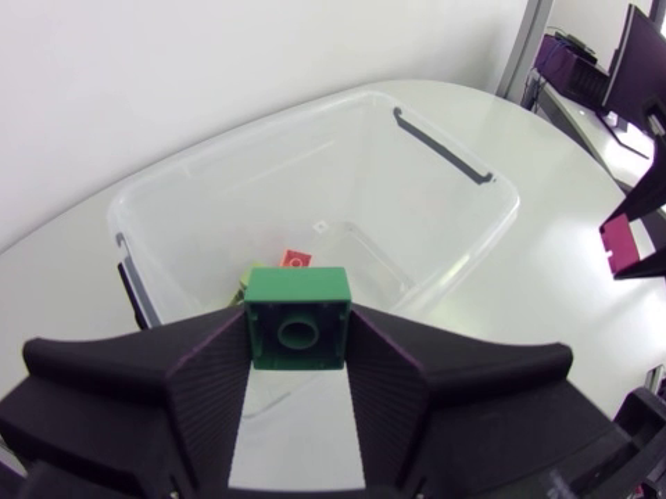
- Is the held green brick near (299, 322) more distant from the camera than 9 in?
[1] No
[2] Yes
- [1] No
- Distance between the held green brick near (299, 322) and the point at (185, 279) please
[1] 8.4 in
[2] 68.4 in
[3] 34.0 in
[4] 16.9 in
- [1] 8.4 in
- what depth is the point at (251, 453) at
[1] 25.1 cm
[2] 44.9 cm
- [1] 25.1 cm
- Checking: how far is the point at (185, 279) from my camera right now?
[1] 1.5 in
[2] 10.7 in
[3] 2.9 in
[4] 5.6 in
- [2] 10.7 in
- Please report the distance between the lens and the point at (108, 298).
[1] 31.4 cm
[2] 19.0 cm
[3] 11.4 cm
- [1] 31.4 cm
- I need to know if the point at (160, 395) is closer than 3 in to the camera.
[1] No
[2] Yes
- [2] Yes
